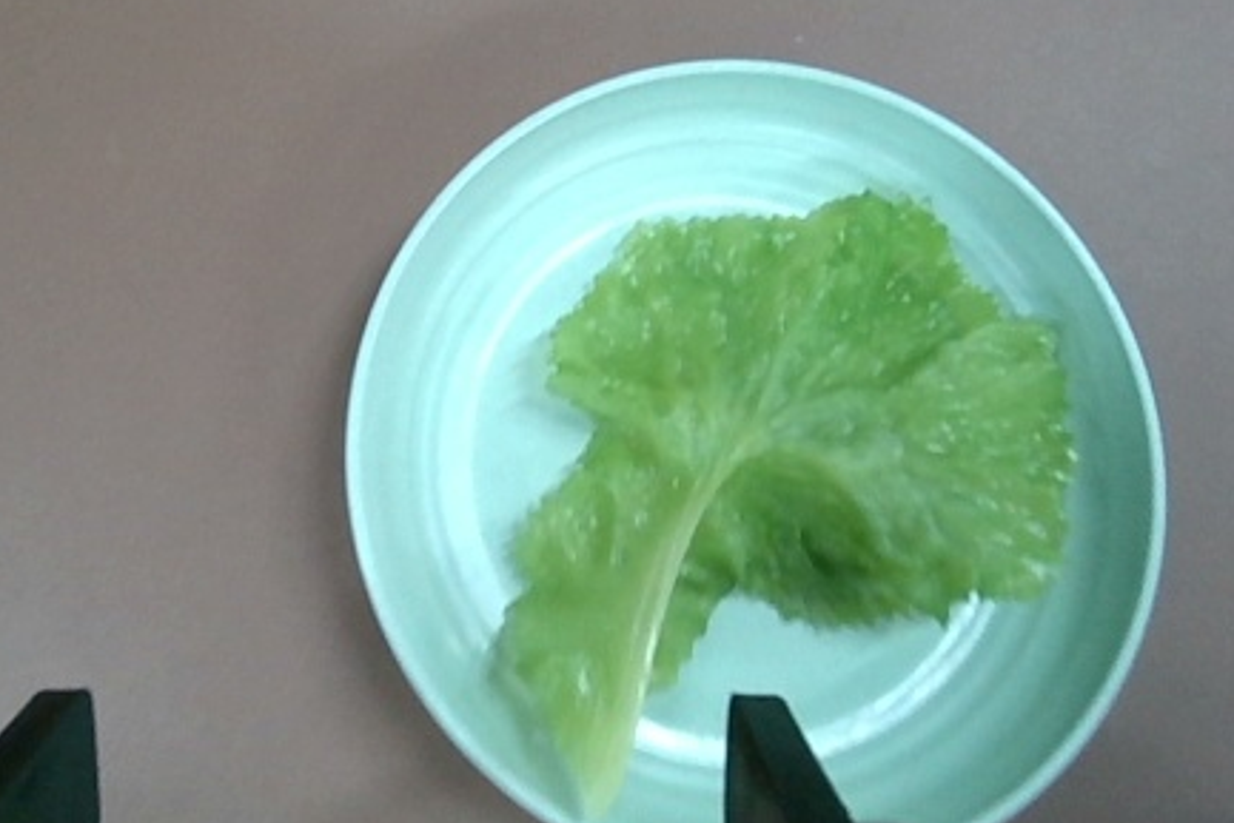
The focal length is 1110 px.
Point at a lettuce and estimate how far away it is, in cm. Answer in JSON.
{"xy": [833, 437], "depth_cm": 26.2}
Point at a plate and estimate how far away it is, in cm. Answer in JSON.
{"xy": [941, 727], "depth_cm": 26.5}
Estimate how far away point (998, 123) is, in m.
0.314
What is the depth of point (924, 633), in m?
0.276
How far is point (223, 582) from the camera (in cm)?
27.7
